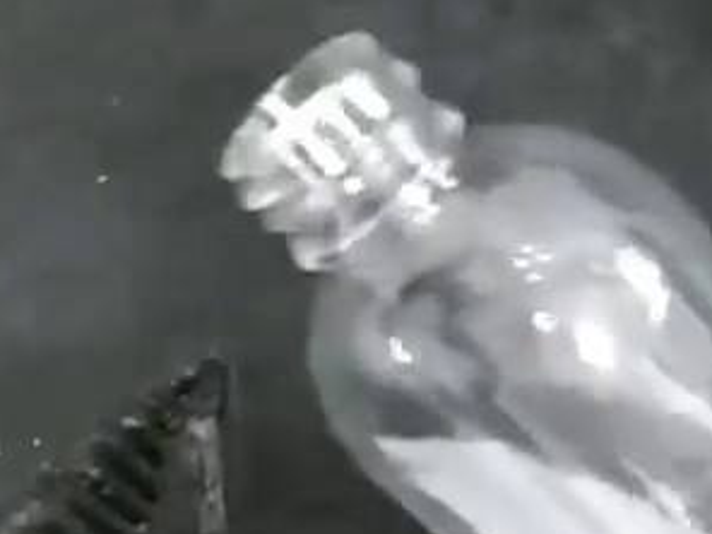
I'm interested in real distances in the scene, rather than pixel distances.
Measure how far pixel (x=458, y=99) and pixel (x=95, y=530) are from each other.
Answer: 60 millimeters
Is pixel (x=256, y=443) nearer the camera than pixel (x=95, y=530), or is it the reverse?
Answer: pixel (x=95, y=530)
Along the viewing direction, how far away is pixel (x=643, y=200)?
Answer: 127 millimeters
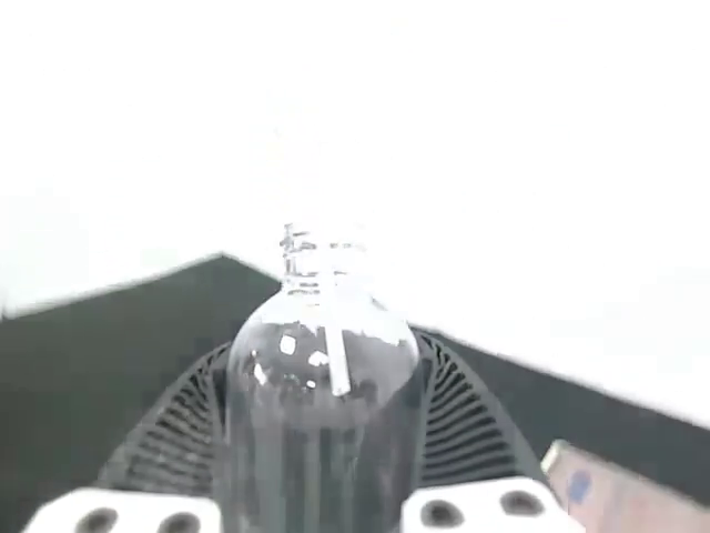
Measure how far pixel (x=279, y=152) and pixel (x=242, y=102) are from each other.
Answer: 65 millimeters
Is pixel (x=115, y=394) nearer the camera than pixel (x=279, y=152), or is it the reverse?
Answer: pixel (x=115, y=394)
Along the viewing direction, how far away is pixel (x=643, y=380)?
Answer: 372 millimeters
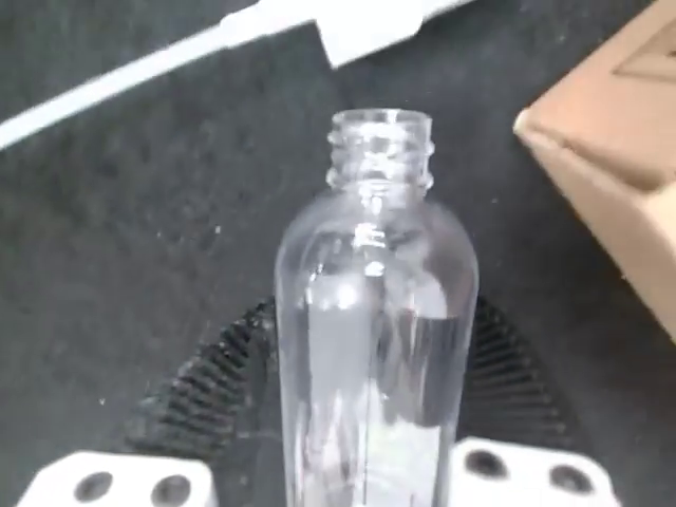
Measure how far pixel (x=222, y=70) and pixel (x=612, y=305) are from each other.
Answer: 111 millimeters
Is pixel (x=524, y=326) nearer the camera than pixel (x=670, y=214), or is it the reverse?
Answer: pixel (x=670, y=214)
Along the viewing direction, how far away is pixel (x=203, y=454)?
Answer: 82 millimeters
